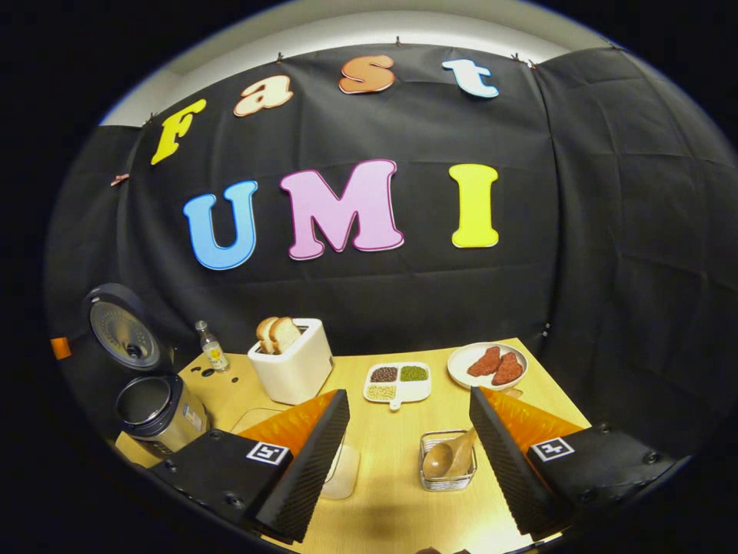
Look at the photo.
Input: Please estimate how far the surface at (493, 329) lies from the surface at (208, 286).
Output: 1.041 m
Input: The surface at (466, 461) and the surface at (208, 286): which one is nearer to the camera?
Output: the surface at (466, 461)
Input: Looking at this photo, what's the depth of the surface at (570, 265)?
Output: 0.671 m
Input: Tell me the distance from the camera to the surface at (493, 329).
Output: 0.798 m
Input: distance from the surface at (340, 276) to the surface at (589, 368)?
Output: 0.956 m
